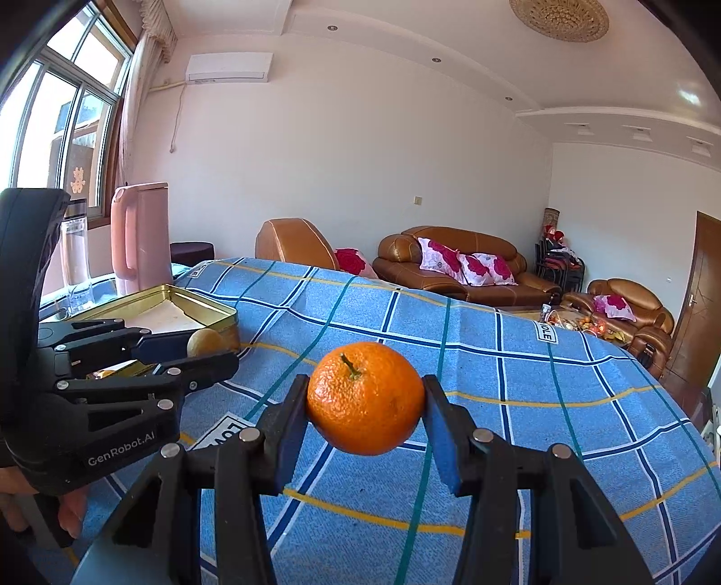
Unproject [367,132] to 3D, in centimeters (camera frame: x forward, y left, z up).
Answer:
(234.6, -3.6, 177.3)

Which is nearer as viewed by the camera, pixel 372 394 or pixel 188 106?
pixel 372 394

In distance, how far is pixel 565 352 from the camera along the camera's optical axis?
310 mm

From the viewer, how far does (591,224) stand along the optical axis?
2865 millimetres

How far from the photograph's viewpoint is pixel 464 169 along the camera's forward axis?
285.5 centimetres

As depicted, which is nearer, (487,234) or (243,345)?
(243,345)

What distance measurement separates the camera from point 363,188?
2564mm

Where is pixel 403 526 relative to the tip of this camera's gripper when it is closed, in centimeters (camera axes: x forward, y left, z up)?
(0.9, -2.5, -10.5)

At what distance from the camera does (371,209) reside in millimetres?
2670

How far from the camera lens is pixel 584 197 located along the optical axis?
2.905 m

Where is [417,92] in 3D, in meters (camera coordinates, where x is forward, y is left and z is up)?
(2.308, -0.584, 2.388)

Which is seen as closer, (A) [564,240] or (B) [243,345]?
(B) [243,345]

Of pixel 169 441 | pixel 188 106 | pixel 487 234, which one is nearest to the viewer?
pixel 169 441

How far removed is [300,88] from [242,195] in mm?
1190

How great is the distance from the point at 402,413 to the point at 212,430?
0.187 meters

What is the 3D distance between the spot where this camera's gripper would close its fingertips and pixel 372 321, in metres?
0.247

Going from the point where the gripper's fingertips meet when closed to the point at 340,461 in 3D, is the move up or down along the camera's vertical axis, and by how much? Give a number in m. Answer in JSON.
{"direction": "down", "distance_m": 0.080}

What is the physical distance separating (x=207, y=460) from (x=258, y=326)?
12.41 inches

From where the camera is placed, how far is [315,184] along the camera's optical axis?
2.392m

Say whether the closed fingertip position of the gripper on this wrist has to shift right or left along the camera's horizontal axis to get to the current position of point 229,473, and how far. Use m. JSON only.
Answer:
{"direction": "left", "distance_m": 0.035}

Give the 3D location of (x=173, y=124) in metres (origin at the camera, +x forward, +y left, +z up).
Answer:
(1.636, 1.734, 1.695)

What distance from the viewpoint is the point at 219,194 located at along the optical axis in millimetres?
2106

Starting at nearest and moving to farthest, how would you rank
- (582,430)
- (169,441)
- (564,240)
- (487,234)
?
1. (169,441)
2. (582,430)
3. (487,234)
4. (564,240)

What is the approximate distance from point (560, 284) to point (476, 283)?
1.681 meters

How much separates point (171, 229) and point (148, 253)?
223.0cm

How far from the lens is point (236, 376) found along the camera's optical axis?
0.884ft

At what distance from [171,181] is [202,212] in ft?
1.494
